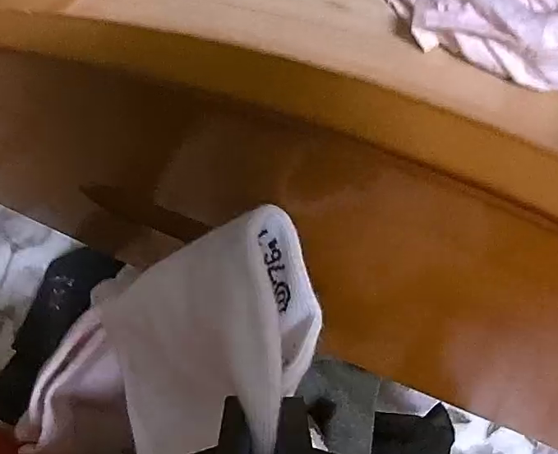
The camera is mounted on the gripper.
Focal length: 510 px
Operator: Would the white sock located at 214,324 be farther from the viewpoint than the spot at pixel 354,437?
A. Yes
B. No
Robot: B.
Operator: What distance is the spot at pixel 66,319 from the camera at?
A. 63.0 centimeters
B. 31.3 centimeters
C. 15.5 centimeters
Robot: B.
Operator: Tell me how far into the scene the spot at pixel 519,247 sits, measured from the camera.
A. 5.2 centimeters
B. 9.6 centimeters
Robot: B.
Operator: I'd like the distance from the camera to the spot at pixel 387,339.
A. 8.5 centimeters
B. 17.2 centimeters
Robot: B.
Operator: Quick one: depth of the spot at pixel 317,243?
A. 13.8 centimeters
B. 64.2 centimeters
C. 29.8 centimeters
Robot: A.
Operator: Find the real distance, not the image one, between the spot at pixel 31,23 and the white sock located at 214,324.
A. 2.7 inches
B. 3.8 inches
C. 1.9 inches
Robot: B.
